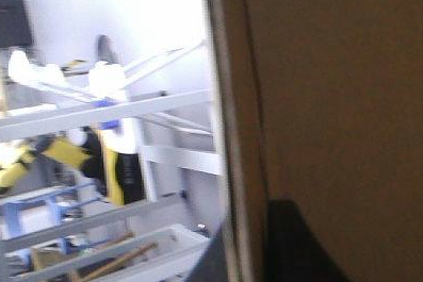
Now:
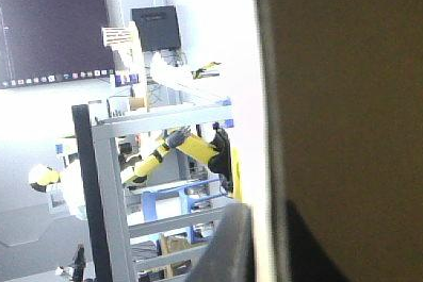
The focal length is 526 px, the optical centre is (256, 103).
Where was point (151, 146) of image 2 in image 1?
[14, 153]
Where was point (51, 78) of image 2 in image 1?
out of view
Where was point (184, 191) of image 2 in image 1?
[52, 199]
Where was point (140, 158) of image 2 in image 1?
out of view
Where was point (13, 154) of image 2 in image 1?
out of view
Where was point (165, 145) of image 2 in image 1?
[32, 151]
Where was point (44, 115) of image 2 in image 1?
out of view
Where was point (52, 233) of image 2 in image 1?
out of view
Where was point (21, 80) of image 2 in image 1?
out of view
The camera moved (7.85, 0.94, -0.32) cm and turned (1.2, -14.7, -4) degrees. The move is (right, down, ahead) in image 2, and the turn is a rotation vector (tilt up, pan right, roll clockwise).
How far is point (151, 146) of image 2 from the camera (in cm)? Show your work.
In image 1: (14, 153)
Lens distortion: small
Corrected for the turn = (14, 153) rotated by (-1.2, 14.7, 4) degrees = (160, 149)
Disparity in x = 160 - 151 = 9 px, too small to triangulate
Depth by eye ≈ 478.2 cm
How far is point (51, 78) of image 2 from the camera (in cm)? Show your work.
In image 1: out of view, so can't triangulate
Depth by eye ≈ 591.5 cm
